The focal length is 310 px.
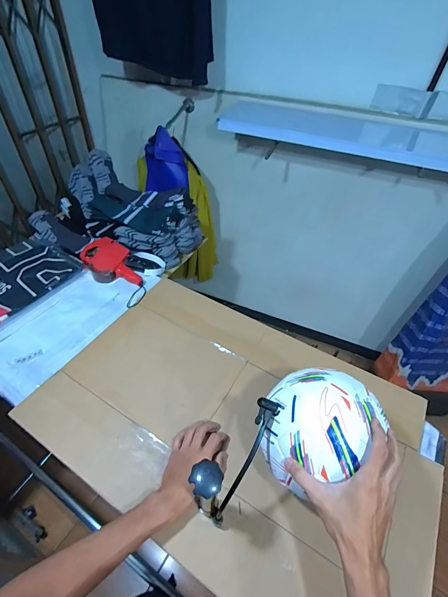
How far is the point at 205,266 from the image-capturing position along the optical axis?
1.809 m

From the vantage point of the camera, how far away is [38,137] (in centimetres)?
179.5

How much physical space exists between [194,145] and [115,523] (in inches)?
67.40

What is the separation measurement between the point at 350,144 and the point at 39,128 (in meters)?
1.726

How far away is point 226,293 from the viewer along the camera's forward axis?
2.054 meters

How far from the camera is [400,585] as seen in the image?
0.477 meters

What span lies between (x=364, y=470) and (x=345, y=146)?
150.5 cm

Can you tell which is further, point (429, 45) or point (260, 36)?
point (260, 36)

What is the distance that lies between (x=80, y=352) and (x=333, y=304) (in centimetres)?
151.7

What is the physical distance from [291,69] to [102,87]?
106.6 centimetres

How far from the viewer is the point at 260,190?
1717mm

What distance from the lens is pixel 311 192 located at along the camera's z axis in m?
1.632

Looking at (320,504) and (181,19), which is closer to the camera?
(320,504)

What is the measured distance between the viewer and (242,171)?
169.1 centimetres

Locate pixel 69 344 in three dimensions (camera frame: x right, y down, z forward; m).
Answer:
(-0.385, 0.115, 0.765)

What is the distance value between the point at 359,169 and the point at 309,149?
0.257 m

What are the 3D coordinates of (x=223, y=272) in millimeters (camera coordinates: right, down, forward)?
(-1, -169, 2025)

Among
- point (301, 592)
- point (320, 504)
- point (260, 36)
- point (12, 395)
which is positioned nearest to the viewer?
point (320, 504)

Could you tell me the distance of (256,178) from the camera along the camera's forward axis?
1688 mm

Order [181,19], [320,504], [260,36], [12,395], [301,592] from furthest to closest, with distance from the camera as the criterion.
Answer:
[260,36] → [181,19] → [12,395] → [301,592] → [320,504]

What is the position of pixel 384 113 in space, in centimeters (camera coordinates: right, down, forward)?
(69.9, -80.4, 133.8)

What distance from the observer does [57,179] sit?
2000 millimetres

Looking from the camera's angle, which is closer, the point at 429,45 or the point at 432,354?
the point at 429,45
